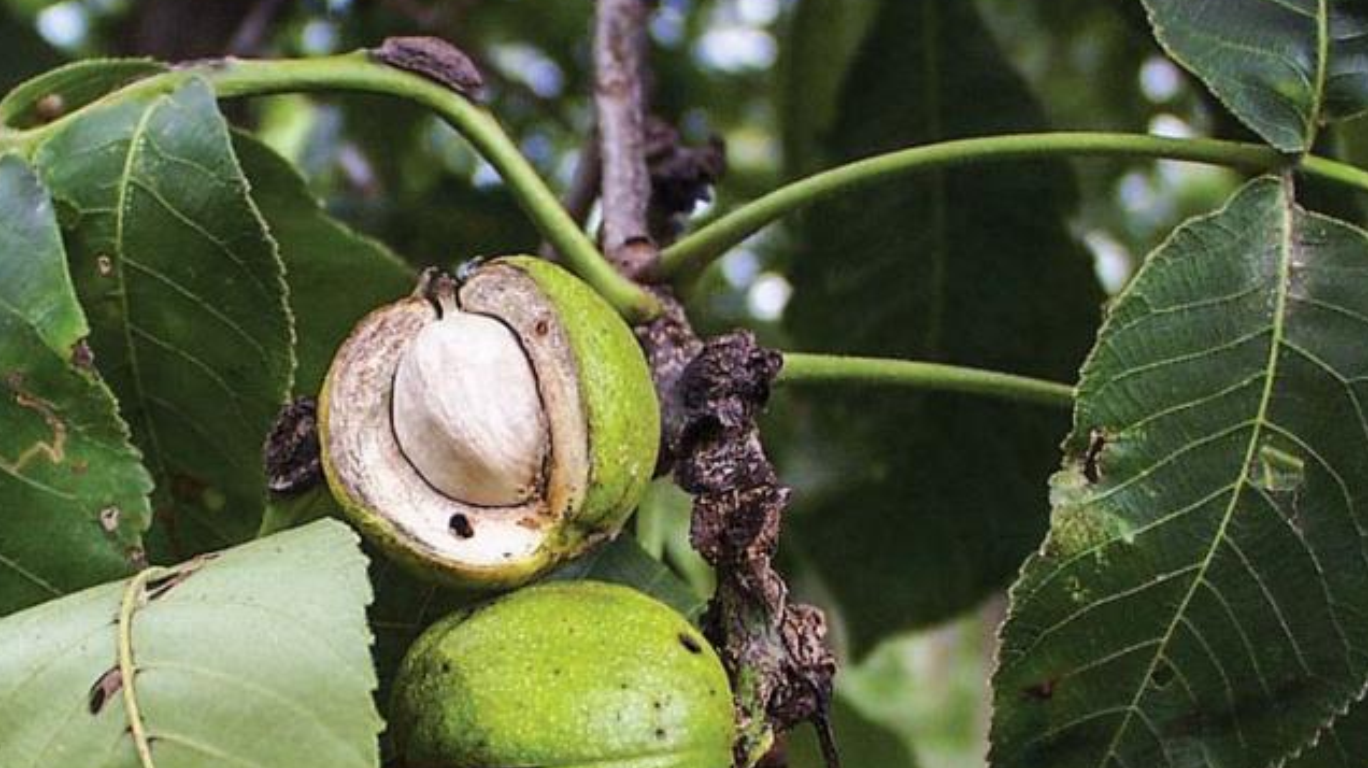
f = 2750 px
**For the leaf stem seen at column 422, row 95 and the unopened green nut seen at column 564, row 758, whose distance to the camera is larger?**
the leaf stem

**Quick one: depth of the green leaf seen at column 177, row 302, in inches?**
13.3 in

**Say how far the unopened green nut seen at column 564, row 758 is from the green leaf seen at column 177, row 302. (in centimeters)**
8.6 cm

